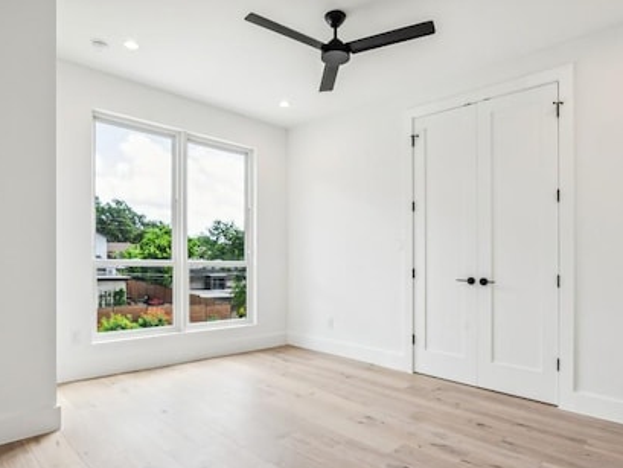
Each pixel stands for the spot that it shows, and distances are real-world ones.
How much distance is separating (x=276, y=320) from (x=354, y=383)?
181 cm

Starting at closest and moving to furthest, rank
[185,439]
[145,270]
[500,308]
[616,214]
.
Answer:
[185,439] < [616,214] < [500,308] < [145,270]

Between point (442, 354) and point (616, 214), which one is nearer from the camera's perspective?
point (616, 214)

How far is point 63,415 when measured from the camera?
2.93 m

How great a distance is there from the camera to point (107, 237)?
13.3ft

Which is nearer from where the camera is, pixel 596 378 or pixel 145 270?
pixel 596 378

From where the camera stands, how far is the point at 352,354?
185 inches

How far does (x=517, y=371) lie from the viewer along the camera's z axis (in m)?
3.47

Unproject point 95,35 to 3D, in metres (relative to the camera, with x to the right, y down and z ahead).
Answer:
(-1.66, -1.51, 3.33)

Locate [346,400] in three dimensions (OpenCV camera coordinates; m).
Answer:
(0.28, 1.31, 3.32)

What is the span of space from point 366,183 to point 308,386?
2232 mm

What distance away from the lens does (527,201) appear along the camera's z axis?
3.47 m

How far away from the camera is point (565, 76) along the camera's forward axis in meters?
3.30

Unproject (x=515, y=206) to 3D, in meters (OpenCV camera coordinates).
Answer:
(1.68, -0.22, 3.54)

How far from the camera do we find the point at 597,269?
10.1ft

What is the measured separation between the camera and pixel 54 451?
7.79 ft

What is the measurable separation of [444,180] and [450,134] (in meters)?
0.42

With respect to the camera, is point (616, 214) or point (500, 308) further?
point (500, 308)

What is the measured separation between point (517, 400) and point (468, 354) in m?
0.54

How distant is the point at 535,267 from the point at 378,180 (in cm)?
180

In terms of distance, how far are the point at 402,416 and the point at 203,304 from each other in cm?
261

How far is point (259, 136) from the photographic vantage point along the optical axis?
531 centimetres

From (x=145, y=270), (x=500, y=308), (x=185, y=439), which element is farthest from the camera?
(x=145, y=270)
